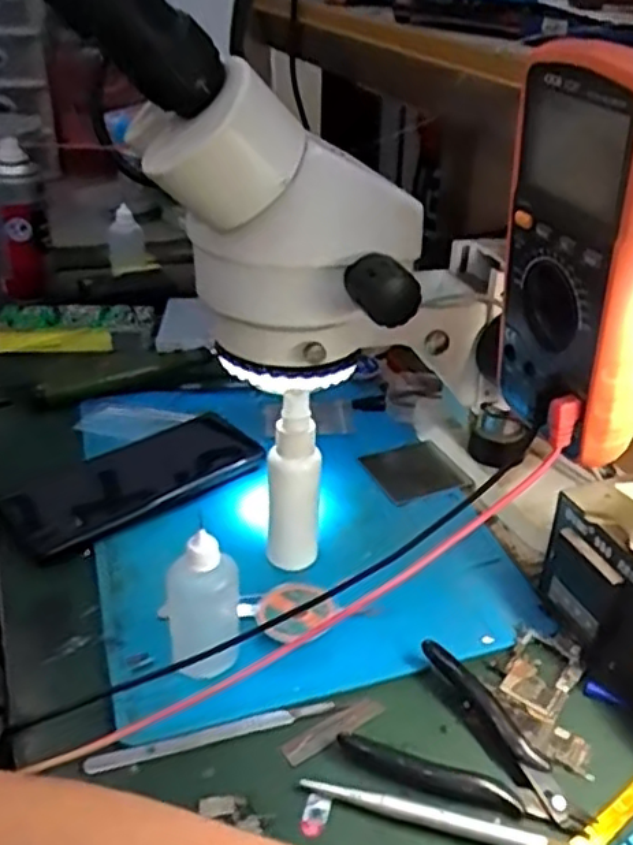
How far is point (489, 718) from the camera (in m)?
0.390
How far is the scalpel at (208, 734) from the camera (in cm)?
39.5
